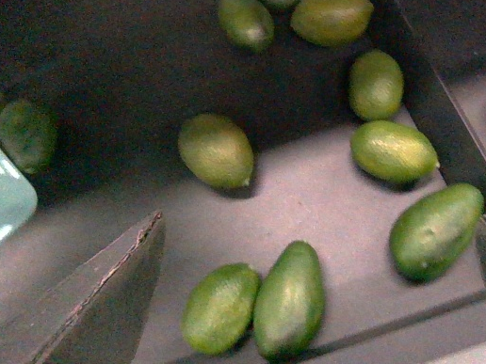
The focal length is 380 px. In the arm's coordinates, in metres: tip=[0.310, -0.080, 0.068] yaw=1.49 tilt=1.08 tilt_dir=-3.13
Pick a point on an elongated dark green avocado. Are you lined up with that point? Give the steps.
Elongated dark green avocado: at (289, 299)
Spot straight below the gripper: (345, 325)
Gap right in the image ≈ -0.041 m
Gap up in the image ≈ 0.014 m
Image right, in the arm's axes = (cos(yaw), sin(yaw)) = (cos(1.49), sin(1.49)) = (0.081, 0.997)
Image up, in the arm's axes = (-sin(yaw), cos(yaw)) = (-0.997, 0.081)
Move = gap right × image right + gap up × image up = -0.041 × (0.081, 0.997) + 0.014 × (-0.997, 0.081) = (-0.017, -0.040) m
Target = tip + move = (0.310, -0.080) + (-0.017, -0.040) = (0.293, -0.120) m
Distance to move = √((-0.017)² + (-0.040)²) = 0.043 m
Lined up (within 0.02 m)? 0.043 ≥ 0.02, so no
